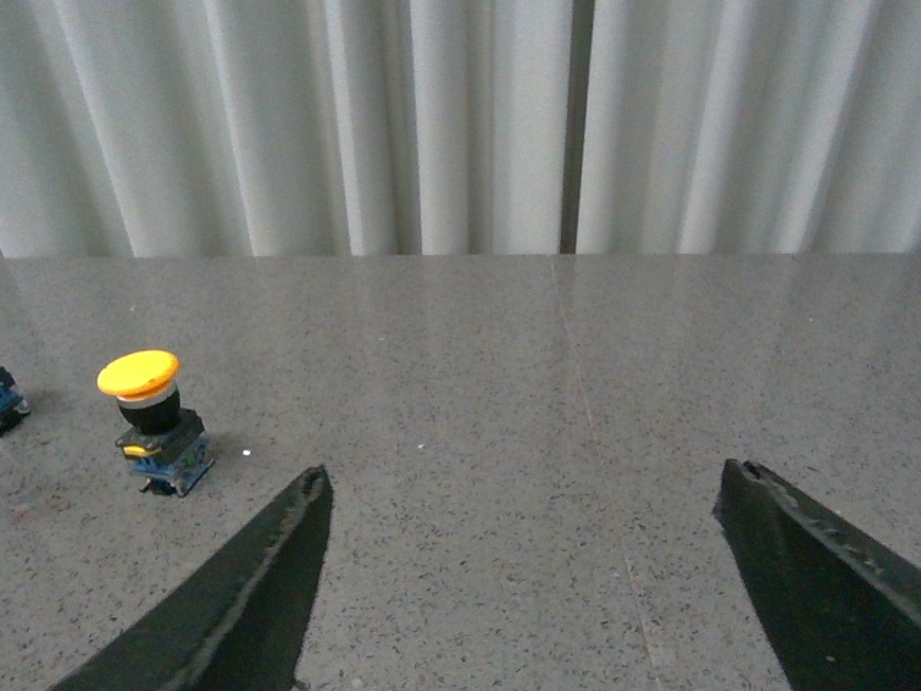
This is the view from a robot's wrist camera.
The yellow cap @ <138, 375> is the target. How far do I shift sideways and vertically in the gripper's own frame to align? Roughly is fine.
0.17 meters to the left, 0.09 meters down
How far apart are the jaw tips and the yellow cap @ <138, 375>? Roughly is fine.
0.26 meters
